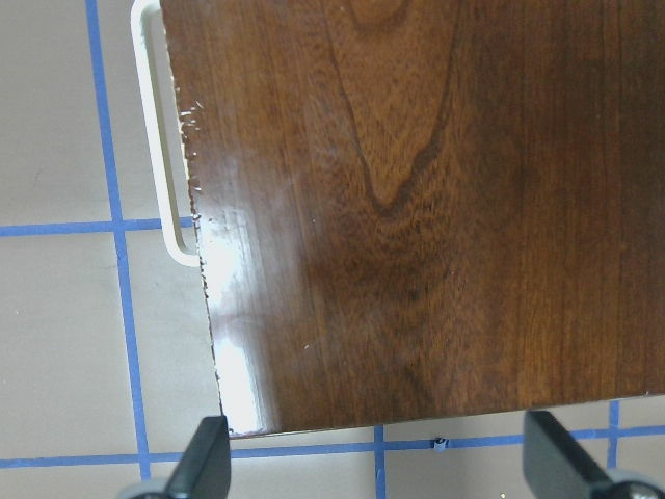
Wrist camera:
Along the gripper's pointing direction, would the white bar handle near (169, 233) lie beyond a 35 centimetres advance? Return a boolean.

False

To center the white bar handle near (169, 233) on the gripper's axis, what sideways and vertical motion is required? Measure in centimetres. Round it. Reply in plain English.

The alignment correction needed for the white bar handle near (169, 233) in the gripper's frame is 12 centimetres to the left and 5 centimetres up.

